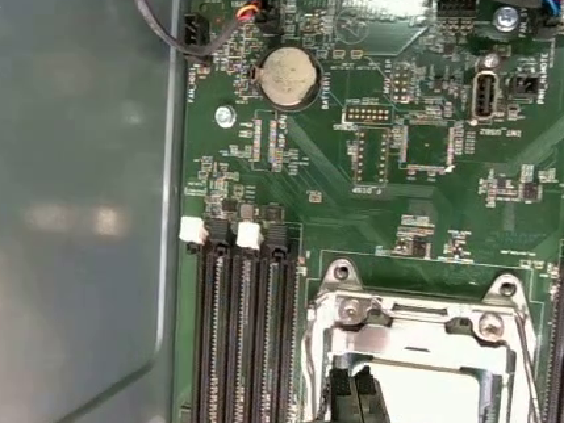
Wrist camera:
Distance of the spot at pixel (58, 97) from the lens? 5.4 in
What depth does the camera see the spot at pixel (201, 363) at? 7.7 in
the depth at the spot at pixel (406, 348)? 6.7 in
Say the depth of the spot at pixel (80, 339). 6.0 in
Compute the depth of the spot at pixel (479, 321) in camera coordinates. 6.4 in
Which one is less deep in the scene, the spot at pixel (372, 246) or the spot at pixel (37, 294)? The spot at pixel (37, 294)
